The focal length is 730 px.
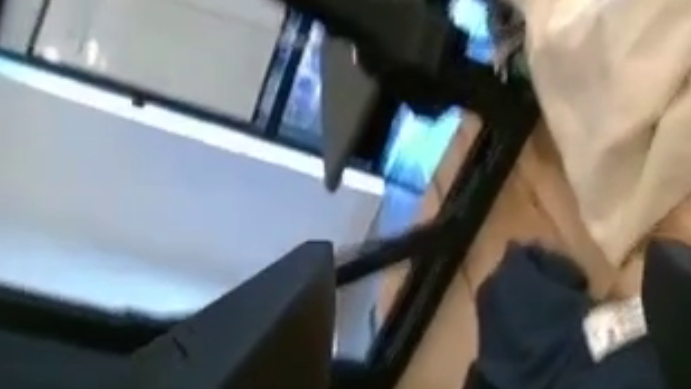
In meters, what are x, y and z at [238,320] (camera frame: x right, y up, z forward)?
(-0.011, -0.013, 0.080)

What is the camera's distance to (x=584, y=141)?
1.549ft

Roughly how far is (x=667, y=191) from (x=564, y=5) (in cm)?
16.7

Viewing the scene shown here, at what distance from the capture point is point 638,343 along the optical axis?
1.373 feet

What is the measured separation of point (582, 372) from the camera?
16.42 inches

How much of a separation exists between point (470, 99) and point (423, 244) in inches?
6.48

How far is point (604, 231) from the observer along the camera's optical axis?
0.474 m

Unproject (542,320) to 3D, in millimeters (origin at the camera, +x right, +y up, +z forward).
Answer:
(134, -85, 486)

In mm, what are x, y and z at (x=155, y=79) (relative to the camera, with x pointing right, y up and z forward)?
(-782, 485, 3111)

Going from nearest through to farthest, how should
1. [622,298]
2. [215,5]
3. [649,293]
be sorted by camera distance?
[649,293]
[622,298]
[215,5]

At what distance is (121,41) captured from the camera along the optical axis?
3.047 metres

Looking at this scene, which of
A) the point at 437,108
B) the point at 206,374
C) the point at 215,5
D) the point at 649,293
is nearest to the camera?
the point at 206,374

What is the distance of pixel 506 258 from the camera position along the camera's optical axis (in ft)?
1.832

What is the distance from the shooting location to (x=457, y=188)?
75.7 centimetres

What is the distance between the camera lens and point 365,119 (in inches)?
42.98

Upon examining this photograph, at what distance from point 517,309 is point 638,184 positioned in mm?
129

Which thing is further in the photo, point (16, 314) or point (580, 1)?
point (16, 314)

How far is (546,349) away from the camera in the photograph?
463 mm

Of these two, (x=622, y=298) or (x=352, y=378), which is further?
(x=352, y=378)

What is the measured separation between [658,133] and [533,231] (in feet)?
0.705

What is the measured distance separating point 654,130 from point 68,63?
2.984m

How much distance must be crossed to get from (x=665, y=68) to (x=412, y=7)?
0.259 m

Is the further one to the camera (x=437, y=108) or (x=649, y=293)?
(x=437, y=108)
